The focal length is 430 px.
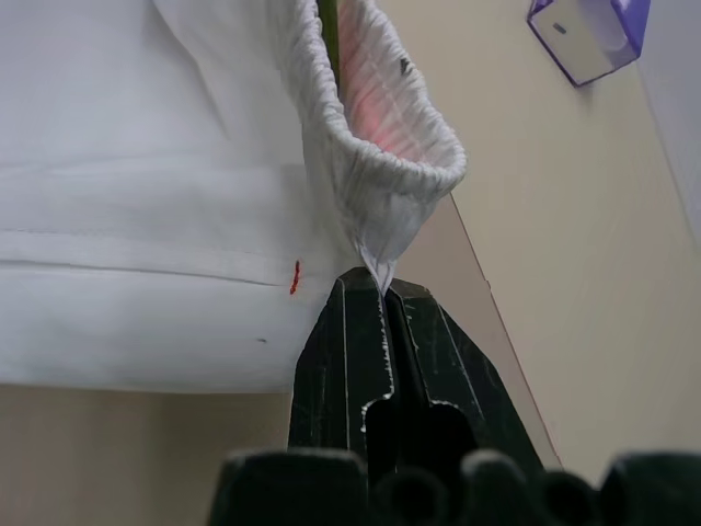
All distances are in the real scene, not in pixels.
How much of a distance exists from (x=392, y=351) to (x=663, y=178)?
59.6 cm

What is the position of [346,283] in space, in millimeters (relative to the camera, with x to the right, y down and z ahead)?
(0, 4, 74)

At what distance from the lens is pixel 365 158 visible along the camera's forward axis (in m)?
0.065

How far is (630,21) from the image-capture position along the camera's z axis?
1.198 ft

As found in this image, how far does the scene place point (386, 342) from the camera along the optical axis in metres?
0.066

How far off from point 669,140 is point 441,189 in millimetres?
586

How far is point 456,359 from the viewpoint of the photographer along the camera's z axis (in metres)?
0.064

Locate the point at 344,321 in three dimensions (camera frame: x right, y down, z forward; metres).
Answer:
(0.000, 0.010, 0.069)

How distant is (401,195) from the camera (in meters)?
0.070

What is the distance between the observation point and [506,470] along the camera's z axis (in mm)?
52

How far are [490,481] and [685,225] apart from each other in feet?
2.058

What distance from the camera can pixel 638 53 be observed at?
380 millimetres

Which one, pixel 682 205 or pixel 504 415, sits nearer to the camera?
pixel 504 415

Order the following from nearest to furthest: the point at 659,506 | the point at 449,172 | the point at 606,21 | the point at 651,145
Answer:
the point at 659,506 < the point at 449,172 < the point at 606,21 < the point at 651,145

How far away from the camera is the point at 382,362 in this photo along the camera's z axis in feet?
0.206

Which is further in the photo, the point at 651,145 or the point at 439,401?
the point at 651,145

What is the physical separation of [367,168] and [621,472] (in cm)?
5.0

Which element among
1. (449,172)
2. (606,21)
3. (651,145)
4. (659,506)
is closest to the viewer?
(659,506)

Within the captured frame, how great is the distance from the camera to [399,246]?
7.6 centimetres

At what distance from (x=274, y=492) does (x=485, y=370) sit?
0.034m

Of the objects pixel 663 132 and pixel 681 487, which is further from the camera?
pixel 663 132

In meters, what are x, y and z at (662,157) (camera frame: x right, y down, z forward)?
(0.383, -0.125, 0.519)
